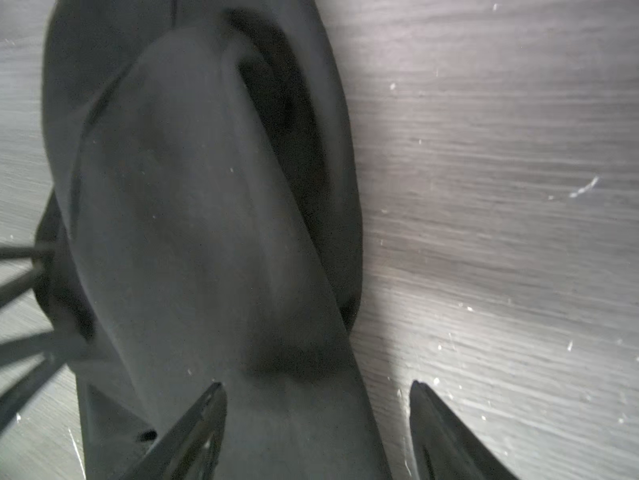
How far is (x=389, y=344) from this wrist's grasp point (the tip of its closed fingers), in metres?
0.070

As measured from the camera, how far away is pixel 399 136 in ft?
0.487

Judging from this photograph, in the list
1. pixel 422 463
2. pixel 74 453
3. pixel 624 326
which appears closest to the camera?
pixel 422 463

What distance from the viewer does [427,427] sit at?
8.1 cm

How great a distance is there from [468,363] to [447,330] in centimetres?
1.8

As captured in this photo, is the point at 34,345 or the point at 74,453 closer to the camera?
the point at 34,345

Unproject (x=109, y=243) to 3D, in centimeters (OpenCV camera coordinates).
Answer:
(-9.3, 0.1, 12.1)

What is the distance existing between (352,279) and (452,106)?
3.98 inches

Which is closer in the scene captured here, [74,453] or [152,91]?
[152,91]

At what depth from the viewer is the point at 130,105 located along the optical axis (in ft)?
0.410

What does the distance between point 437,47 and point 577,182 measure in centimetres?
9.2

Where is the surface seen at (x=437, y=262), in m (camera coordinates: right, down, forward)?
(0.063, 0.011, 0.143)

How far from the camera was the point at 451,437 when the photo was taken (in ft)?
0.222

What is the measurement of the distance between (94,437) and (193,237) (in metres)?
0.250

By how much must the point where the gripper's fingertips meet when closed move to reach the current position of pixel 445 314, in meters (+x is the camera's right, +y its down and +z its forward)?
(0.066, -0.014, 0.047)

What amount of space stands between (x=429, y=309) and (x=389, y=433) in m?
0.073

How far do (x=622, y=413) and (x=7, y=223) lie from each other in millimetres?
532

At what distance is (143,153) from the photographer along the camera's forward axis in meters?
0.120

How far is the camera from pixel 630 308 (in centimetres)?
11.5

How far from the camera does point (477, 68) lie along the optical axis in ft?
0.443

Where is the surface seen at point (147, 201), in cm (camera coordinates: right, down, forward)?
(-7.5, -1.6, 11.8)

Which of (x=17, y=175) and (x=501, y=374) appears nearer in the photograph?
(x=501, y=374)

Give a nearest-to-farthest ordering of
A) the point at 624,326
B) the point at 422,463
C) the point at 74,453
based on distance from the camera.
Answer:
the point at 422,463 < the point at 624,326 < the point at 74,453

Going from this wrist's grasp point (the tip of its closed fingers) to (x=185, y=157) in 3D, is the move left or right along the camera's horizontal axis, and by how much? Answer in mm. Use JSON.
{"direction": "left", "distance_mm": 59}

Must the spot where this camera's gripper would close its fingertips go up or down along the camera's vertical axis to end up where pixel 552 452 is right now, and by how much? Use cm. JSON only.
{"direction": "down", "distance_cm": 4.3}

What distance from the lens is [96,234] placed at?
12.2 centimetres

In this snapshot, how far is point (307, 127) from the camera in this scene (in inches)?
6.13
